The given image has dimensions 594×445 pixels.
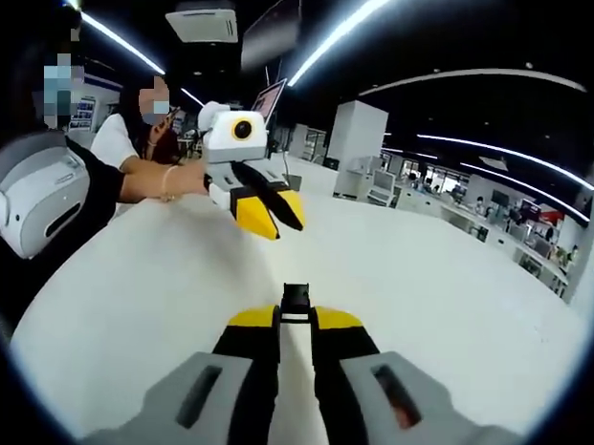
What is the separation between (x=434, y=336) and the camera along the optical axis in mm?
142

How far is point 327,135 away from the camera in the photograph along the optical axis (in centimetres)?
553.7

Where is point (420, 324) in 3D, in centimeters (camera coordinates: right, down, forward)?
(12.7, 10.6, 16.0)

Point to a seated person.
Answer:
(127,136)

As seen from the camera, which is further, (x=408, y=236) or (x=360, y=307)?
(x=408, y=236)

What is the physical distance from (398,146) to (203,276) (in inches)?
254.12

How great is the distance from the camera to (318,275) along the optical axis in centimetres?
22.5

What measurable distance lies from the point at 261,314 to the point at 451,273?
352mm

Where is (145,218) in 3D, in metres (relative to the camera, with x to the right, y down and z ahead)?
(-0.242, -0.006, 0.257)

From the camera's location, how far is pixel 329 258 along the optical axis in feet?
0.88

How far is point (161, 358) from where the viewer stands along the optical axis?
0.09 meters

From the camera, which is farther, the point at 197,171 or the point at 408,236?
the point at 408,236

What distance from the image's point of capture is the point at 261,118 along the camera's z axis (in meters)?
0.22

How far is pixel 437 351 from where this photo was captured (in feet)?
0.40

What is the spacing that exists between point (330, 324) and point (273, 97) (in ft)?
2.91

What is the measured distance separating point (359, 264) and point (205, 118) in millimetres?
281

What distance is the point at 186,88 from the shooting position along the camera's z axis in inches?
160.00

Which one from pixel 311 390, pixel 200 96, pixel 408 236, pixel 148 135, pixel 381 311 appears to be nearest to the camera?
pixel 311 390
